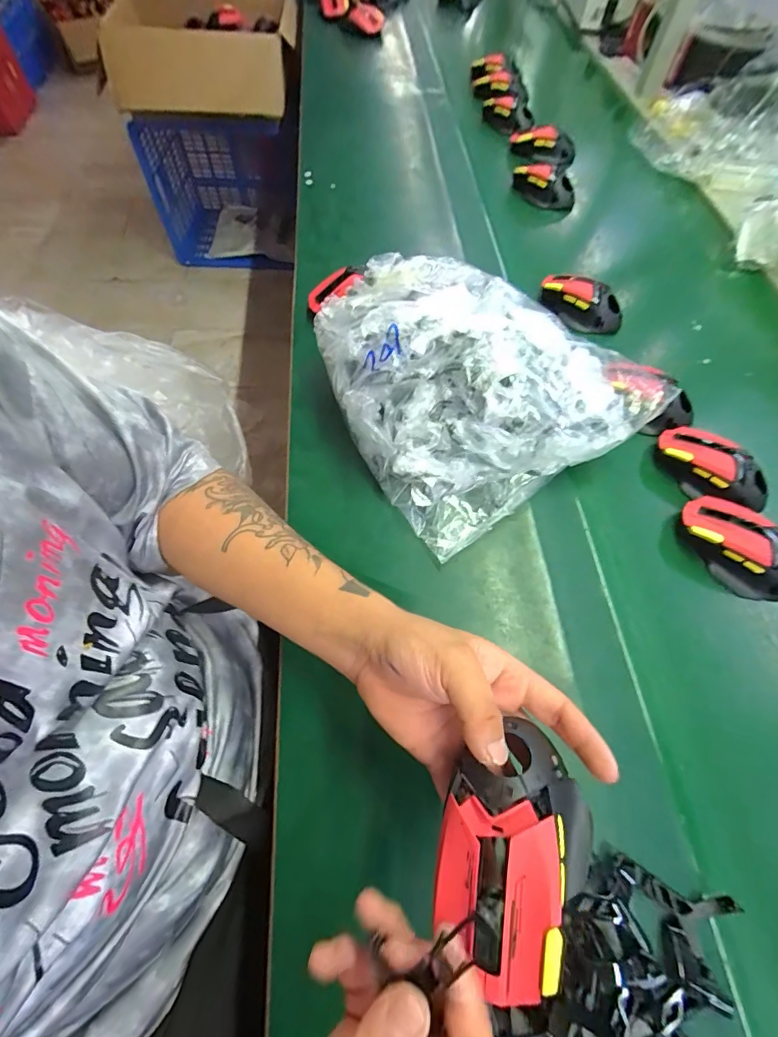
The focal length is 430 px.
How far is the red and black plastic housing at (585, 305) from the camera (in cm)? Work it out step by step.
Edge pixels: (539, 289), (622, 319)
True size ≈ 11.8 cm
Size in pixels = sqrt((622 - 539)^2 + (319 - 289)^2) = 88 px
Distance from the camera = focal length * true size / size in pixels = 430 * 11.8 / 88 = 57.7 cm
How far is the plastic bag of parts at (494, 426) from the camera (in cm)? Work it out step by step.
Edge pixels: (425, 546), (673, 380)
True size ≈ 32.3 cm
Size in pixels = sqrt((673 - 425)^2 + (546 - 380)^2) = 298 px
Distance from the camera = focal length * true size / size in pixels = 430 * 32.3 / 298 = 46.6 cm
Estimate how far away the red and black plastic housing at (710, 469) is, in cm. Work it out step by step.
Edge pixels: (652, 454), (765, 479)
True size ≈ 12.1 cm
Size in pixels = sqrt((765 - 652)^2 + (479 - 454)^2) = 116 px
Distance from the camera = focal length * true size / size in pixels = 430 * 12.1 / 116 = 44.9 cm
